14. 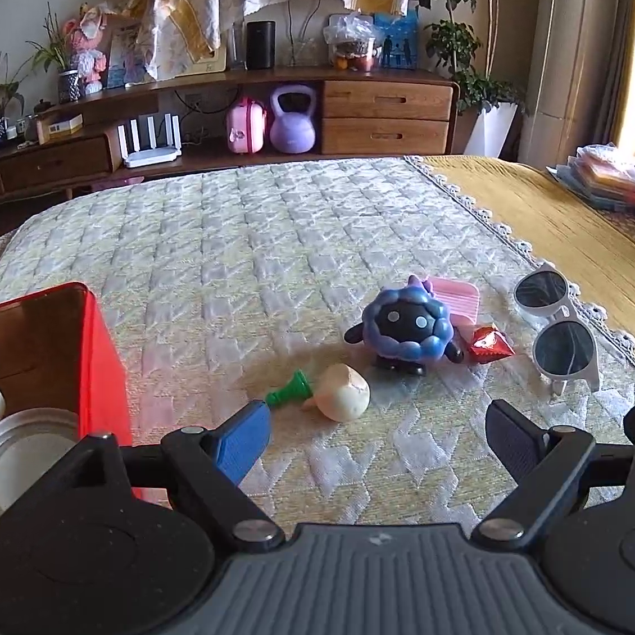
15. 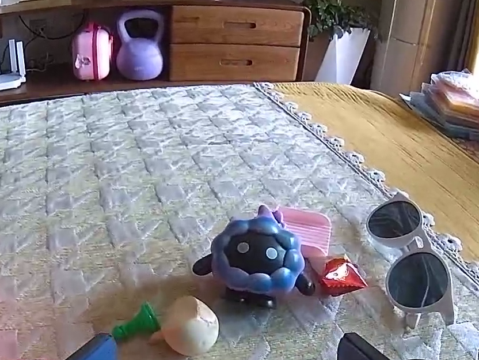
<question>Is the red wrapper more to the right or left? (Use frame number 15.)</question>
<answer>right</answer>
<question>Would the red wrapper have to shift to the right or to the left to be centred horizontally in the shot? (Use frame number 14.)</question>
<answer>left</answer>
